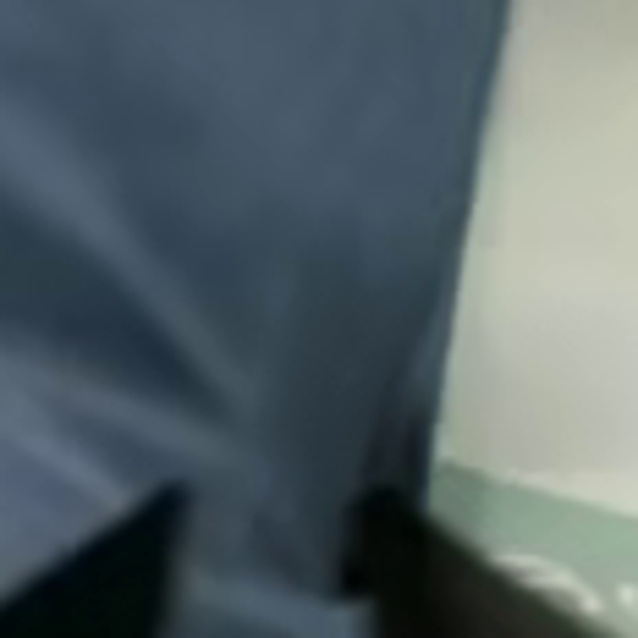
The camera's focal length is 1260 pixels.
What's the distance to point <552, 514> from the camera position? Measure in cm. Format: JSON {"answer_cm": 21.3}
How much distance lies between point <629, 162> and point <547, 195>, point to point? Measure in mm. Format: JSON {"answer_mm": 13}
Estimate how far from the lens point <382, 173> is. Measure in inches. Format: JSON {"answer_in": 7.7}
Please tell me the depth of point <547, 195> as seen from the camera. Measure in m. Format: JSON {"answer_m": 0.182}
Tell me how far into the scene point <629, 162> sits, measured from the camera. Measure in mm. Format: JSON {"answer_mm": 174}
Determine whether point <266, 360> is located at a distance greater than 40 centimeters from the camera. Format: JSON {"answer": false}
